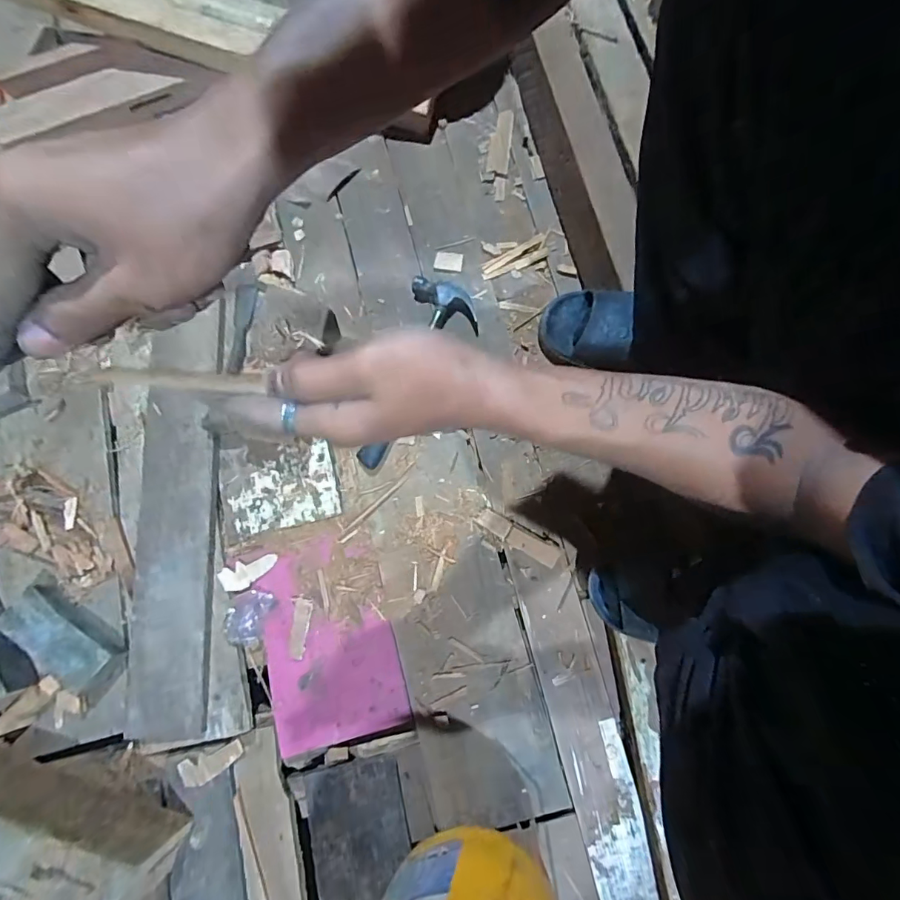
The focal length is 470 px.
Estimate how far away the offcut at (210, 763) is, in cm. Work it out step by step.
Endpoints: (177, 775), (244, 749)
Actual span ≈ 9.6 cm
Span in the image = √((244 - 177)² + (775 - 749)²) = 72 px
Depth = focal length · actual span / span in the image = 470 · 9.6 / 72 = 62.7 cm
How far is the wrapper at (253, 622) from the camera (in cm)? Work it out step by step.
Endpoints: (259, 589), (235, 646)
Actual span ≈ 8.8 cm
Span in the image = √((259 - 235)² + (646 - 589)²) = 62 px
Depth = focal length · actual span / span in the image = 470 · 8.8 / 62 = 66.7 cm
